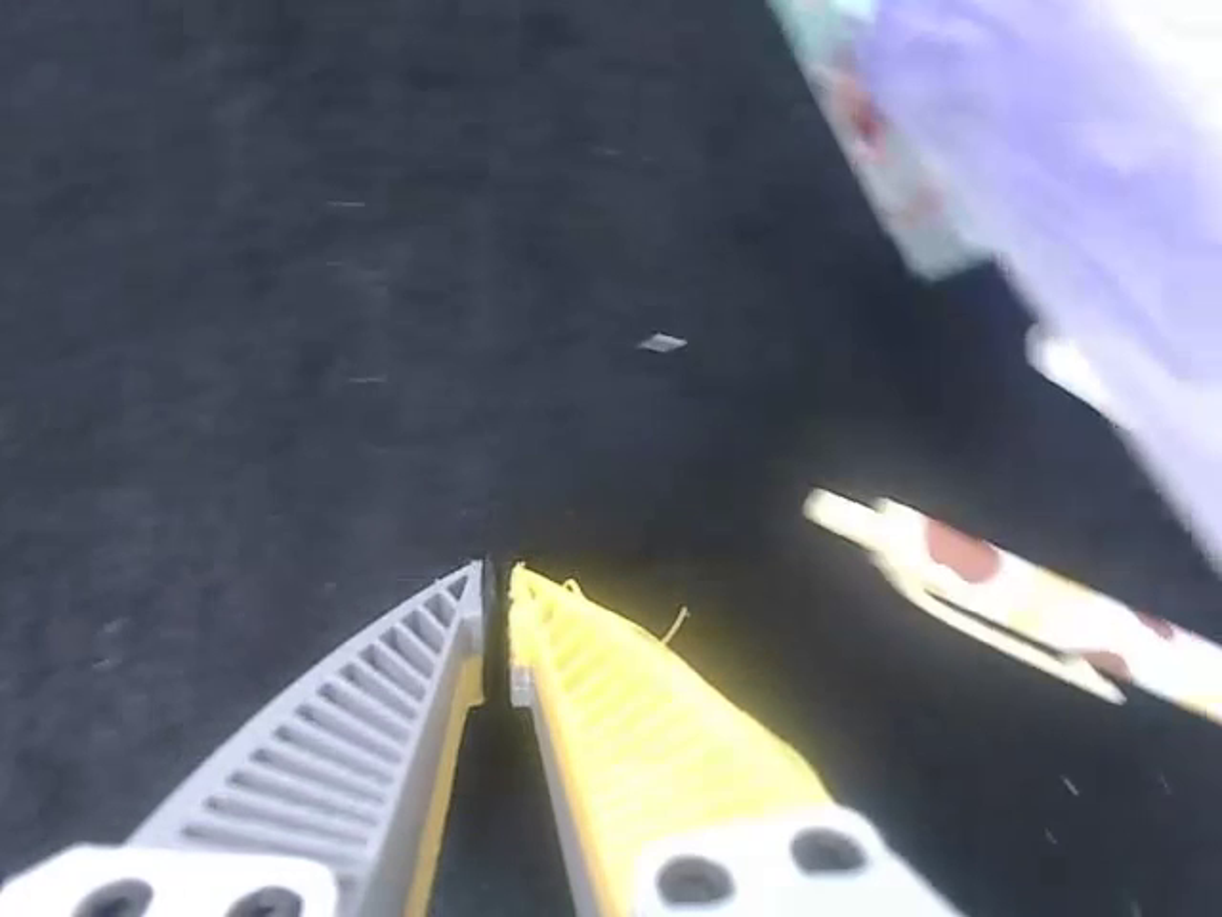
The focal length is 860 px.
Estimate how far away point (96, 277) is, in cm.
13.9
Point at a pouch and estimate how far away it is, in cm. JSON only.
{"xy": [1089, 191], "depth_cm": 15.4}
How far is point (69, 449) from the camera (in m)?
0.137
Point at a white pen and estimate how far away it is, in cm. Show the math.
Location: (1030, 600)
Edges: (996, 648), (1033, 564)
Size in the image = √((1033 − 996)² + (648 − 564)²) = 92 px
Actual size ≈ 1.6 cm
Depth = focal length × actual size / size in the image = 860 × 1.6 / 92 = 15.0 cm
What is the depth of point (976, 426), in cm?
15.1
